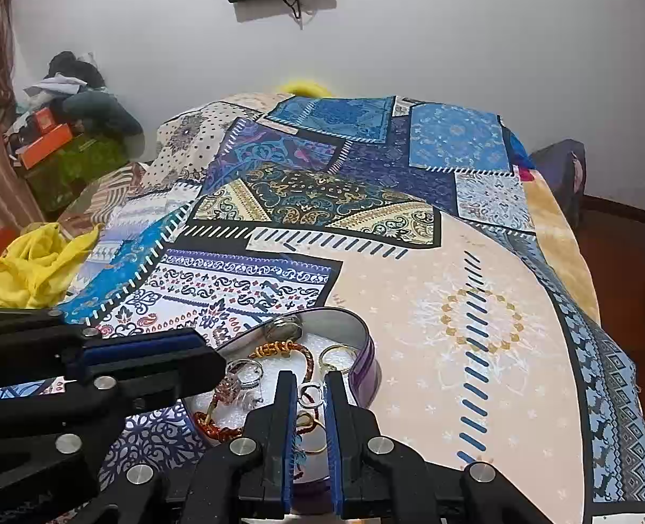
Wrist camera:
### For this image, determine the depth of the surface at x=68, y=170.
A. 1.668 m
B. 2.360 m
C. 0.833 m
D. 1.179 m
D

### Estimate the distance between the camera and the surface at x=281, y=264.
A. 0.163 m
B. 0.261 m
B

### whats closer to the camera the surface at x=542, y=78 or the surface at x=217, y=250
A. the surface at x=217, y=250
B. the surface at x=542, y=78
A

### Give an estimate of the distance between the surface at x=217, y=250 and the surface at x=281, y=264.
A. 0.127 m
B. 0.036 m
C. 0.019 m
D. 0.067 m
D

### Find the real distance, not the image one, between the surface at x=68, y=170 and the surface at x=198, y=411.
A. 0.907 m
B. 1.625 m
B

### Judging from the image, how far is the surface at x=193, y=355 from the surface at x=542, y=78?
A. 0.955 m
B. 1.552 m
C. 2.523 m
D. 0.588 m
B

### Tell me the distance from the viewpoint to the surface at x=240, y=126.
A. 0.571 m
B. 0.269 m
A

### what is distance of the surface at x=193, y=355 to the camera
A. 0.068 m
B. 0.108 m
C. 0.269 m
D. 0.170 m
B

